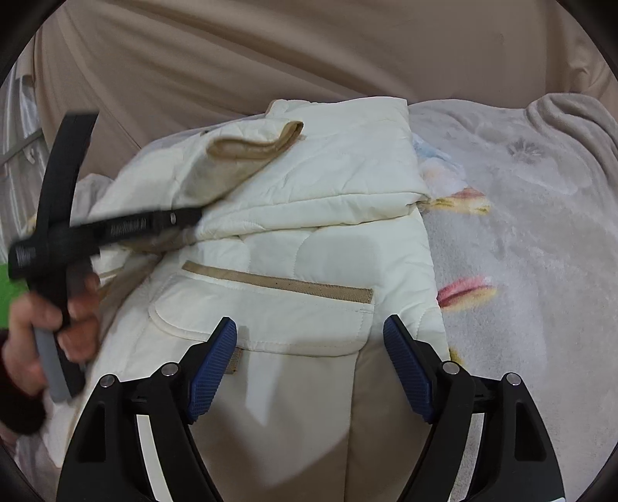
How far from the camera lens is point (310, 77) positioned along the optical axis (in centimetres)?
32.1

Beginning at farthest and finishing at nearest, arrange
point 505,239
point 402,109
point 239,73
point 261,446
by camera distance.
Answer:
point 239,73
point 402,109
point 505,239
point 261,446

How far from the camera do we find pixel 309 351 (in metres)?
0.11

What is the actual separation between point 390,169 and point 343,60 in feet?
0.93

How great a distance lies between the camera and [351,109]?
0.721ft

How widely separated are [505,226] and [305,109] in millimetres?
240

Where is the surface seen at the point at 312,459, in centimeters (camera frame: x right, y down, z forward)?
(0.0, 9.2, 7.9)

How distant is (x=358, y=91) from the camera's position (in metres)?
0.33

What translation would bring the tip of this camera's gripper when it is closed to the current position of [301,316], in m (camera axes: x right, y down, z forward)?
(-0.007, -0.004, -0.003)

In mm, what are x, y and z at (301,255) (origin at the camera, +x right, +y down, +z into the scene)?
(-7, 0, 156)

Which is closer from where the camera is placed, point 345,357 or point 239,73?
point 345,357

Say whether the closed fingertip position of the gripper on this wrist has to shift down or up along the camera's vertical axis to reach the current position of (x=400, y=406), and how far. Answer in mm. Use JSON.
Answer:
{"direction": "down", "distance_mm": 31}

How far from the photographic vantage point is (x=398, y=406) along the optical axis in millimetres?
86

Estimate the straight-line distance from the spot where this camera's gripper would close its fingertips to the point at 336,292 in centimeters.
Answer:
2.1

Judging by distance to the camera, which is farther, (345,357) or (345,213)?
(345,213)

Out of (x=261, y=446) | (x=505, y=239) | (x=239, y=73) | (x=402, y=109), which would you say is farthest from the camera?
(x=239, y=73)

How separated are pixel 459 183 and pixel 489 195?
0.03 meters

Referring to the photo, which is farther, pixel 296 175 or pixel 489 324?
pixel 296 175

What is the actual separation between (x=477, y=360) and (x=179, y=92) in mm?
584

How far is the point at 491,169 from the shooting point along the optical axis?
189mm

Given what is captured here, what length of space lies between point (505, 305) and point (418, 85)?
380mm

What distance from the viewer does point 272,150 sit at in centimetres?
18.6

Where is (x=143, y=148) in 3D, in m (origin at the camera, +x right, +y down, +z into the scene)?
(-0.426, -0.275, 0.445)

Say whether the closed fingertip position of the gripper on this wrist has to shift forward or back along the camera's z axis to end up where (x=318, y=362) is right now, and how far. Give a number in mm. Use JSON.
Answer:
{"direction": "back", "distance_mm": 20}

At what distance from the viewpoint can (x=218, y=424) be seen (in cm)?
9.3

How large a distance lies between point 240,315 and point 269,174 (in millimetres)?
117

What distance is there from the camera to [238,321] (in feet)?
0.43
